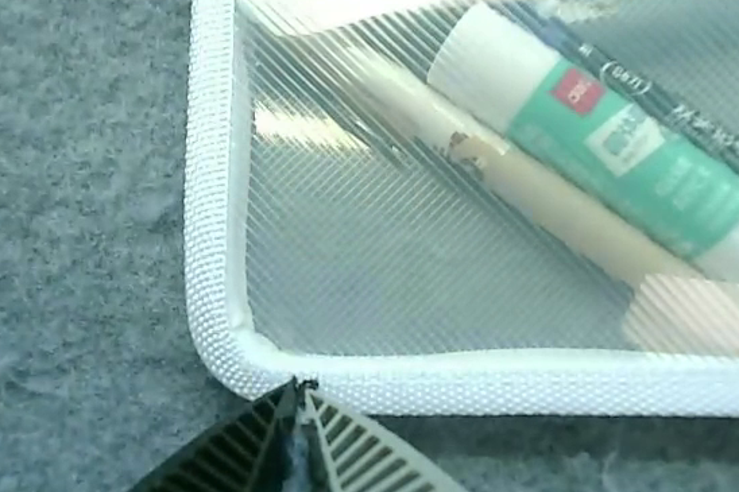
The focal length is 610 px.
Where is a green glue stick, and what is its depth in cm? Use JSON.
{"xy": [677, 194], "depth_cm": 16.2}
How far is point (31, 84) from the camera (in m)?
0.18
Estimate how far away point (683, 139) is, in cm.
16.6
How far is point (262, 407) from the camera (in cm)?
12.8
